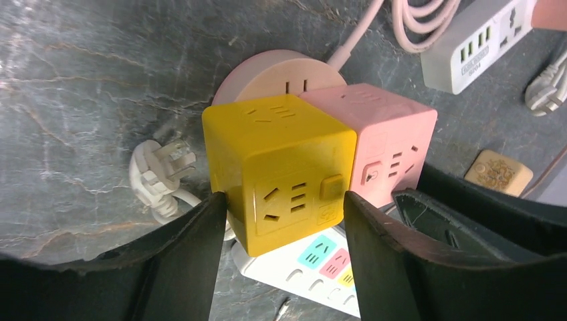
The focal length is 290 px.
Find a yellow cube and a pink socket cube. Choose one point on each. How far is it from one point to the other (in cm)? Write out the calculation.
Yellow cube: pixel (280, 146), depth ≈ 11.8 cm
Pink socket cube: pixel (390, 120), depth ≈ 14.5 cm
Difference in the image plane ≈ 5.7 cm
Depth difference = 14.5 - 11.8 = 2.7 cm
Distance = √(difference in the image plane² + depth difference²) = √(5.7² + 2.7²) = 6.3 cm
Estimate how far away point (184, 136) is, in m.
0.187
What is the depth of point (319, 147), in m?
0.127
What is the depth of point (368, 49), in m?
0.228
